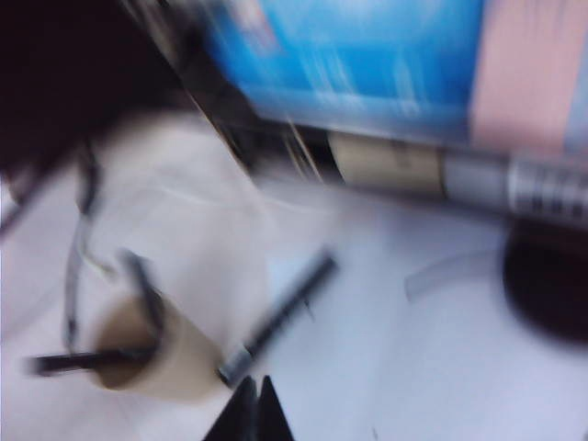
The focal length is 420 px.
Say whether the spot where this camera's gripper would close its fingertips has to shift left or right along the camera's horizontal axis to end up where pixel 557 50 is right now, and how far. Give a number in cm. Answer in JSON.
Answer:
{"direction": "right", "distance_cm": 13.2}

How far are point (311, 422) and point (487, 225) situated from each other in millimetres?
212

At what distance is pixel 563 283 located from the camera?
28.9cm

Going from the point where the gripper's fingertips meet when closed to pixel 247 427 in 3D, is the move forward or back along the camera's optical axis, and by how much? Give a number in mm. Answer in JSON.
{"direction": "back", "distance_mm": 19}

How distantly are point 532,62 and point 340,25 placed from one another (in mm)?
122

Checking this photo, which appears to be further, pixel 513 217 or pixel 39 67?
pixel 39 67

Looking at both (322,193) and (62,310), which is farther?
(62,310)

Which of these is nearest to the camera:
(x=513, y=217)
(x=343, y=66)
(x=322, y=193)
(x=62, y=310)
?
(x=343, y=66)

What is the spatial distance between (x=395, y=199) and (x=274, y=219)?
127 millimetres

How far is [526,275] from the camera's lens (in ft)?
0.986

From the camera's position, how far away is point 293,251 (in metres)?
0.408

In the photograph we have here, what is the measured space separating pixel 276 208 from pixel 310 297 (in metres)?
0.115

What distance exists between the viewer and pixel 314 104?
312mm

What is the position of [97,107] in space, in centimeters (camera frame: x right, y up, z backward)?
(-24.5, 13.6, -51.1)

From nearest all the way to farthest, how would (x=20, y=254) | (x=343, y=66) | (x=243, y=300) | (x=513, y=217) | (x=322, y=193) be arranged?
1. (x=343, y=66)
2. (x=513, y=217)
3. (x=243, y=300)
4. (x=322, y=193)
5. (x=20, y=254)

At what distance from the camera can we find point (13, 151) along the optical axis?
1.821 ft

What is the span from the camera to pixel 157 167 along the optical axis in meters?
0.562

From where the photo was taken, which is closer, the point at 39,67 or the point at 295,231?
the point at 295,231

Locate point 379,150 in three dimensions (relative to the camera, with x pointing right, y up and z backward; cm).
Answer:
(6.4, 5.5, -33.4)

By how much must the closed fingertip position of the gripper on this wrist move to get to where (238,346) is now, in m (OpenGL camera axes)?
(-0.046, -0.077, -0.278)

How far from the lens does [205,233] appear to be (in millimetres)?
465

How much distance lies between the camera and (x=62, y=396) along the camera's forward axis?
411 mm

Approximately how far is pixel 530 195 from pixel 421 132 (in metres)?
0.079

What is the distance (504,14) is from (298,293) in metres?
0.260

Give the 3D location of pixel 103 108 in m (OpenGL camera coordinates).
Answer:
(-0.239, 0.135, -0.513)

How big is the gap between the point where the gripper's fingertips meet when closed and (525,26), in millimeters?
206

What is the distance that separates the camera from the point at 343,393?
32.1cm
